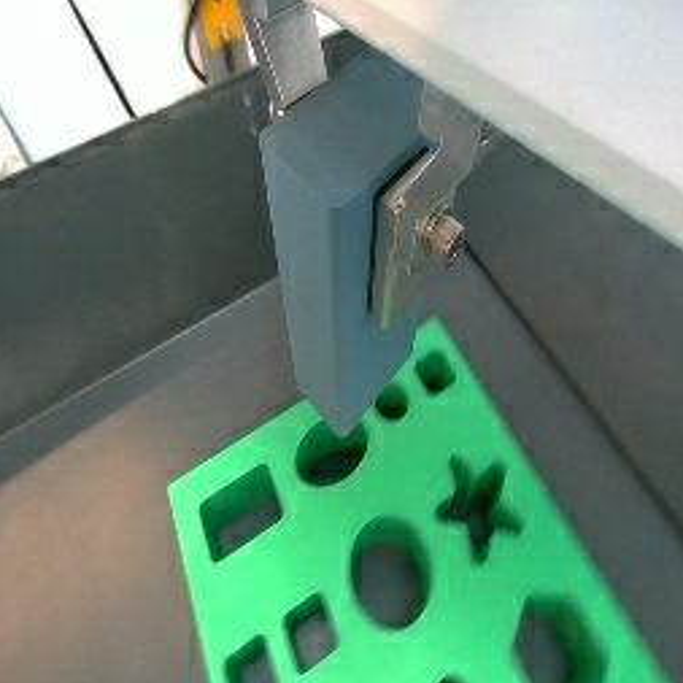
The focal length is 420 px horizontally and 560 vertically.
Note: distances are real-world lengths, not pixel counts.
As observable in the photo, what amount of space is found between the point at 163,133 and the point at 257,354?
0.164 meters

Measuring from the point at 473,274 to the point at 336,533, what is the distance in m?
0.254

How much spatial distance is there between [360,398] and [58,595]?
0.947ft

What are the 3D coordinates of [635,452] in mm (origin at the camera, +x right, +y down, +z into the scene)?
(234, 66, 337)

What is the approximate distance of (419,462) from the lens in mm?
298

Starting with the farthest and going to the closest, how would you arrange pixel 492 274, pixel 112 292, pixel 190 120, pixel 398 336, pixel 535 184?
pixel 492 274 → pixel 535 184 → pixel 112 292 → pixel 190 120 → pixel 398 336

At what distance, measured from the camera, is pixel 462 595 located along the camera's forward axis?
0.261m

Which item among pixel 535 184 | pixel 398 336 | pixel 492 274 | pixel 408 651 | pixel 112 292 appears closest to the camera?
pixel 398 336

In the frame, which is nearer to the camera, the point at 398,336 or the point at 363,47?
the point at 398,336

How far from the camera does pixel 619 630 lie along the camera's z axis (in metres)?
0.250

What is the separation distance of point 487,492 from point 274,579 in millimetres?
163

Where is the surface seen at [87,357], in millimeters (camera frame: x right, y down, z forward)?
(-234, 11, 380)

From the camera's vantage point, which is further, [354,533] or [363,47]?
[363,47]

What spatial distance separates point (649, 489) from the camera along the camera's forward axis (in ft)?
1.088

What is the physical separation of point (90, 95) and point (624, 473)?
0.506 meters

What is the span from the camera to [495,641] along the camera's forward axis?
9.83 inches

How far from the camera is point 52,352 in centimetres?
36.3

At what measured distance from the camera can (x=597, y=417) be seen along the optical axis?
35.7 centimetres

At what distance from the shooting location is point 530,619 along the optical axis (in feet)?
0.959

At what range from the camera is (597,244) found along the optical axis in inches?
14.08

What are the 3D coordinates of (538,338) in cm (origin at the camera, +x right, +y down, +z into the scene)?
(18.3, -0.2, 39.4)

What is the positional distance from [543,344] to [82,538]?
415 millimetres

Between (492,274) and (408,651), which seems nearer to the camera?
(408,651)
